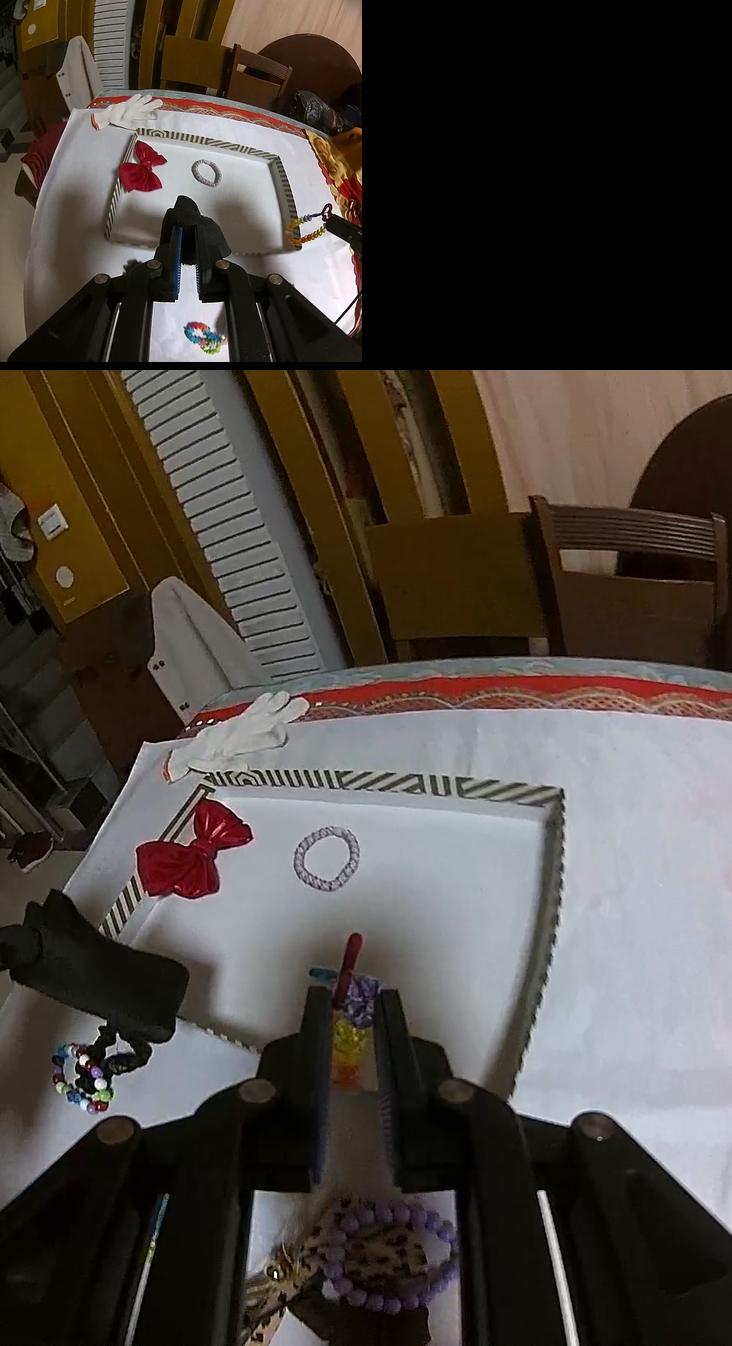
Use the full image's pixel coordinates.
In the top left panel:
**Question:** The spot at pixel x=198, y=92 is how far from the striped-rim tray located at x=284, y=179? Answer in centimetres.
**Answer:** 85.2 centimetres

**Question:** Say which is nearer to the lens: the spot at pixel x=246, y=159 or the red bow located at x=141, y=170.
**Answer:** The red bow located at x=141, y=170, by the look of it.

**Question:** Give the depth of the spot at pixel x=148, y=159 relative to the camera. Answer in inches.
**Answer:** 12.3 inches.

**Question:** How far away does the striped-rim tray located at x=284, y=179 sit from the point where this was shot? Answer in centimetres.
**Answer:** I'd estimate 33.0 centimetres.

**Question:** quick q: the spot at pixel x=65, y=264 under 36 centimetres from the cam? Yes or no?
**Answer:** yes

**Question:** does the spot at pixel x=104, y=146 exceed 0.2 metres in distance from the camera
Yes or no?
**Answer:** yes

